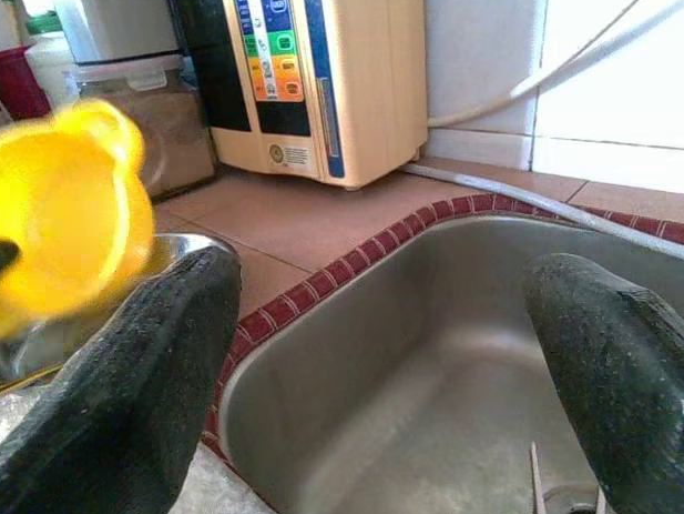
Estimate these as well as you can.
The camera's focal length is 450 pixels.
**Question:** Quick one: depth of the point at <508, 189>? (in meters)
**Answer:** approx. 0.387 meters

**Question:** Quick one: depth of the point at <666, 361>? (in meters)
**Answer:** approx. 0.061 meters

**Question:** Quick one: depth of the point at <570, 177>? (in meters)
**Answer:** approx. 0.416 meters

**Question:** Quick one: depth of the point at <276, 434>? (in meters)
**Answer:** approx. 0.303 meters

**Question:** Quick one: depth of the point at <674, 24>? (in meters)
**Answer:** approx. 0.321 meters

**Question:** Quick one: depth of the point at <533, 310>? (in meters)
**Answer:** approx. 0.098 meters

